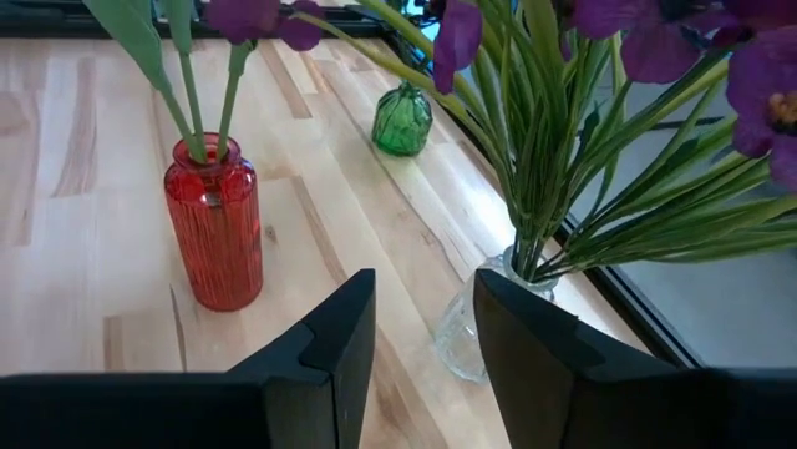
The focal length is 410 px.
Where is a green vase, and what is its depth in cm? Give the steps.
Position in the image: (402, 120)
Edges: (376, 113), (430, 124)
Span in the image = √((430 − 376)² + (124 − 113)²) = 55 px
Actual span ≈ 6.2 cm
Distance from the camera = focal length × actual span / span in the image = 410 × 6.2 / 55 = 46.2 cm
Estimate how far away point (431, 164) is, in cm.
47.7
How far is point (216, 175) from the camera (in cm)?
22.8
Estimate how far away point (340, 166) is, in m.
0.440
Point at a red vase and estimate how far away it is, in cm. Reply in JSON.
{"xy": [212, 188], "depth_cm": 23.1}
